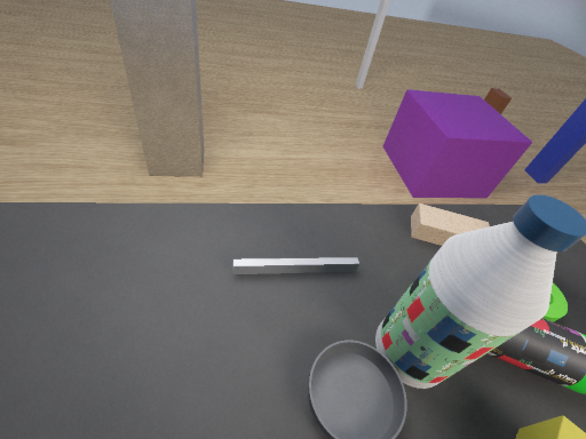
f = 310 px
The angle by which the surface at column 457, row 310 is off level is 90 degrees.
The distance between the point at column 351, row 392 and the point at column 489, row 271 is 6 inches.
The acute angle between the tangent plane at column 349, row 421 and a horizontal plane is 0 degrees.
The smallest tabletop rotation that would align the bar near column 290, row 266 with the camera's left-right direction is 8 degrees.
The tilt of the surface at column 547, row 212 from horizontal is 0 degrees.
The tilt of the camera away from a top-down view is 44 degrees.
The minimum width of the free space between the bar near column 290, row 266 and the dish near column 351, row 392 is 3 inches.
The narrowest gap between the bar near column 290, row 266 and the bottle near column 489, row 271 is 2 inches.
